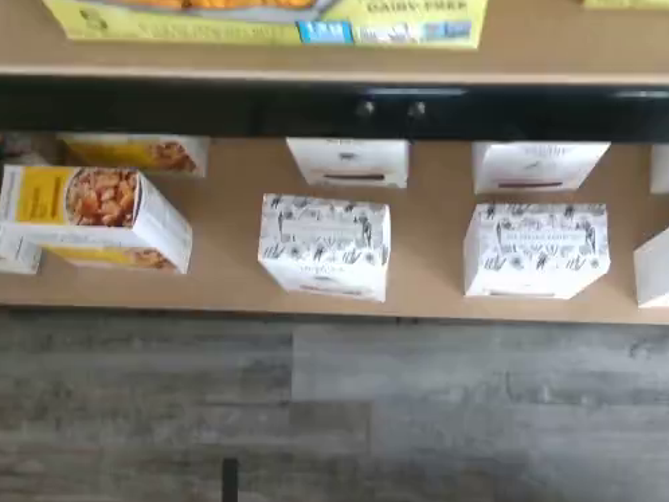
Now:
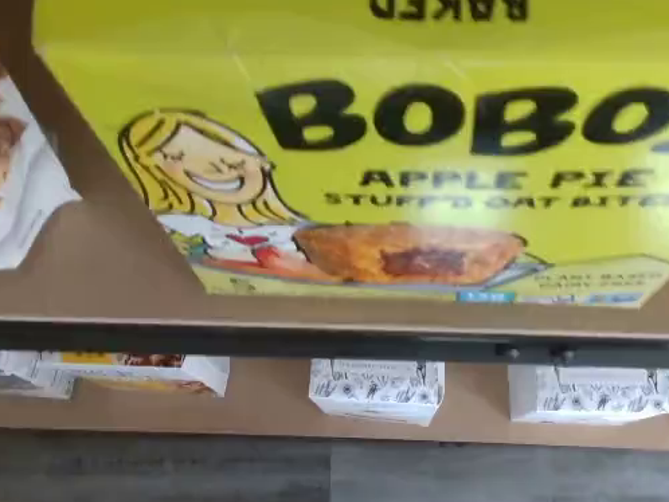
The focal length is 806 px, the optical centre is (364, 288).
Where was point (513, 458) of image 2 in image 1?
[470, 335]
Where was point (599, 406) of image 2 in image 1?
[538, 266]
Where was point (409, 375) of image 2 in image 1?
[354, 236]
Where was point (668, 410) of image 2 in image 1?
[605, 269]
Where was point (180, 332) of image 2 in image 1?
[52, 87]
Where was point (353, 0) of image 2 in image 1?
out of view
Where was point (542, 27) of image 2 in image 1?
out of view
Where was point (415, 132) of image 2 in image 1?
out of view
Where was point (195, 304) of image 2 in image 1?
[57, 49]
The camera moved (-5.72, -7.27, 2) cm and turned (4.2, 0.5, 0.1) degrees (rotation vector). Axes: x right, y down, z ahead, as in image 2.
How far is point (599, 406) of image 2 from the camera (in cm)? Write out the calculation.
Same point in image 1: (538, 266)
Lens distortion: small
With the camera's turn undone = (538, 266) rotated by (-4.2, -0.5, -0.1) degrees = (531, 325)
Disparity in y = 325 - 406 = -81 px
Pixels from centre = 325 - 288 = 37 px
Depth = (focal length × move down - pixels from centre × move ahead) / disparity = (806 × (-7.27) - 37 × 2) / (-81) = (-5859.62 - 74) / (-81) = -5933.62 / (-81) = 73.3 cm
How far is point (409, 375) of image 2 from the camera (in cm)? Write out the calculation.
Same point in image 1: (354, 236)
Lens distortion: small
With the camera's turn undone = (354, 236) rotated by (-4.2, -0.5, -0.1) degrees = (347, 295)
Disparity in y = 295 - 375 = -80 px
Pixels from centre = 295 - 288 = 7 px
Depth = (focal length × move down - pixels from centre × move ahead) / disparity = (806 × (-7.27) - 7 × 2) / (-80) = (-5859.62 - 14) / (-80) = -5873.62 / (-80) = 73.4 cm
